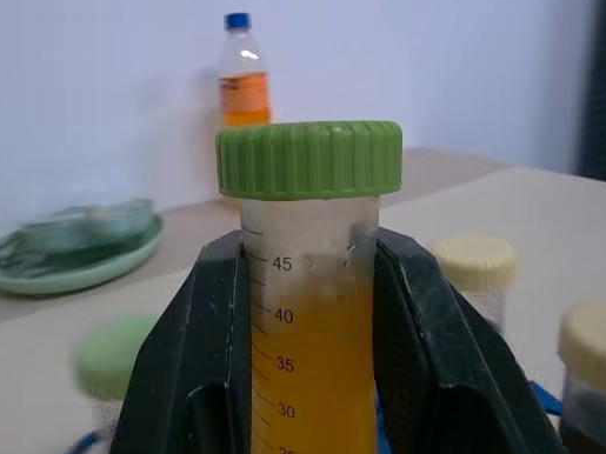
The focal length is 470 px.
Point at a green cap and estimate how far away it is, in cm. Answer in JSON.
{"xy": [308, 160], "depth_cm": 7.3}
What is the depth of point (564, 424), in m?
0.15
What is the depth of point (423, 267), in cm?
7.6
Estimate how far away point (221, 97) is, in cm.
58.8
